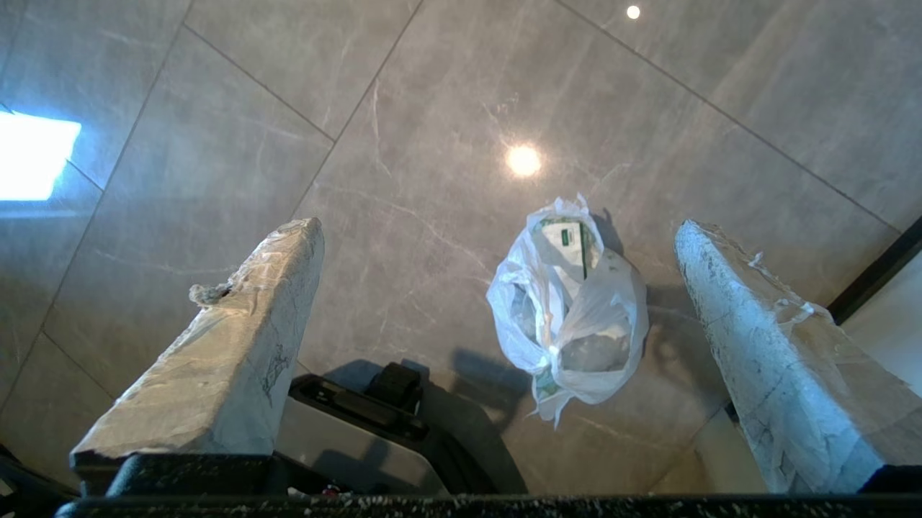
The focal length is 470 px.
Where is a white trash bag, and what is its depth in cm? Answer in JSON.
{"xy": [567, 290], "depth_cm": 50.7}
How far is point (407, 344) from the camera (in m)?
0.91
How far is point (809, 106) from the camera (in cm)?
69.9
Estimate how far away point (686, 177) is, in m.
0.75
